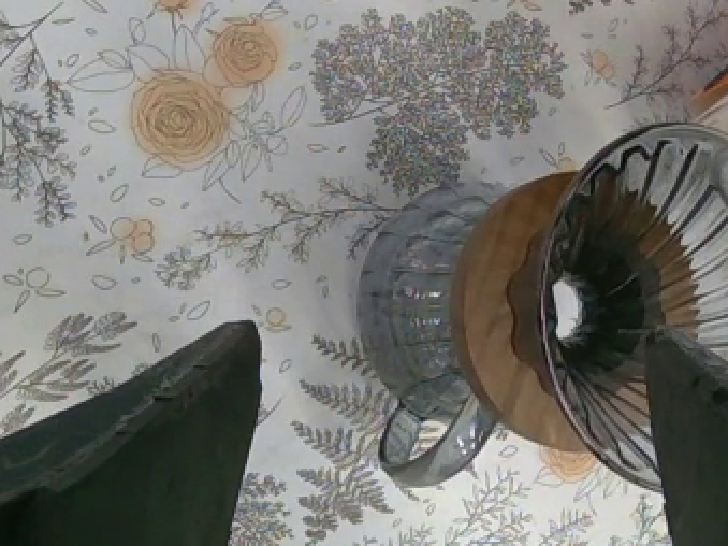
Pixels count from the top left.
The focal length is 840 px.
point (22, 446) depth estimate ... 0.095 metres
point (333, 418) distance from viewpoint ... 0.375 metres
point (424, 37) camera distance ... 0.393 metres
